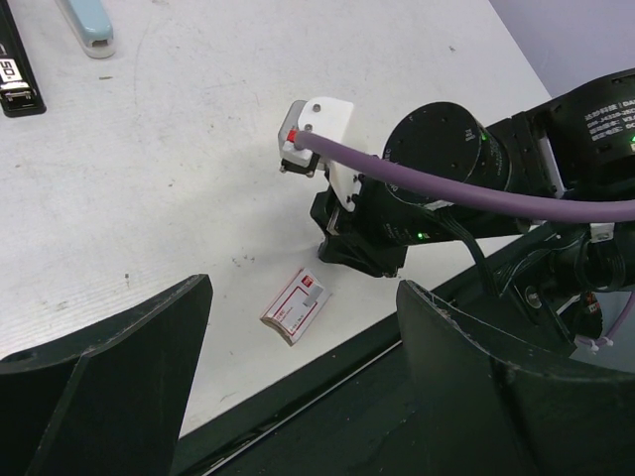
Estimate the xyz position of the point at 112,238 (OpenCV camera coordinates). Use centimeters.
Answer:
(-17.9, -0.4, 34.2)

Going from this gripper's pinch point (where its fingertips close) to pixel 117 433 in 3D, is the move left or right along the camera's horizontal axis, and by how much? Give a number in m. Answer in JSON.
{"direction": "left", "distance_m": 0.037}

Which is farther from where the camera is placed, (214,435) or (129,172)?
(129,172)

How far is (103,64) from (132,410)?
41.3 centimetres

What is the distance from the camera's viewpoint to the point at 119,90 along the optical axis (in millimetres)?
390

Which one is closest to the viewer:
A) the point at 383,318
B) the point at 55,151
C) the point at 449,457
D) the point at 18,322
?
the point at 449,457

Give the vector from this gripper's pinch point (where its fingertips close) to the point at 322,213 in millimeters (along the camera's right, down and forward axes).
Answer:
(11, -38, 141)

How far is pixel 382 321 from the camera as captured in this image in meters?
0.423

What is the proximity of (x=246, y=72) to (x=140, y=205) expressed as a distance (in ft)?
0.684

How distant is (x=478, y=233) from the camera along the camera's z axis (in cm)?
24.7

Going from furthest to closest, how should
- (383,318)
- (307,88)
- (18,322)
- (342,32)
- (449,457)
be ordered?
(342,32) → (307,88) → (383,318) → (18,322) → (449,457)

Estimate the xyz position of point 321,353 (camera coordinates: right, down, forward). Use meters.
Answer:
(0.006, 0.109, 0.382)

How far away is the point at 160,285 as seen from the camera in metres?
0.345

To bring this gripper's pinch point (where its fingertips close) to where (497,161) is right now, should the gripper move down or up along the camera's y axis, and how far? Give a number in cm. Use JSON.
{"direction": "up", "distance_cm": 5.8}

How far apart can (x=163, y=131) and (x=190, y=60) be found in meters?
0.100

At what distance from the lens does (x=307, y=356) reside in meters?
0.376

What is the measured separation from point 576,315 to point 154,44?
2.097ft

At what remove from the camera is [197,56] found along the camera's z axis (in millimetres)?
439

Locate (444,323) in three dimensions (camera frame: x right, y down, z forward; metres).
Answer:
(0.032, 0.020, 0.096)

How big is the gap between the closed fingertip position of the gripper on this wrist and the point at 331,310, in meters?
0.258

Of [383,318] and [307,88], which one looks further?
[307,88]

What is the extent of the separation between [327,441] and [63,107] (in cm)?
39.9

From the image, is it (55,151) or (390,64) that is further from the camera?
(390,64)

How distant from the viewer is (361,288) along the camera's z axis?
0.422m

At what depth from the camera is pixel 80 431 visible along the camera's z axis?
0.228 feet

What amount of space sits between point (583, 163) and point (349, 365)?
27.3cm

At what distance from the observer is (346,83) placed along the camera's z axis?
0.515 meters
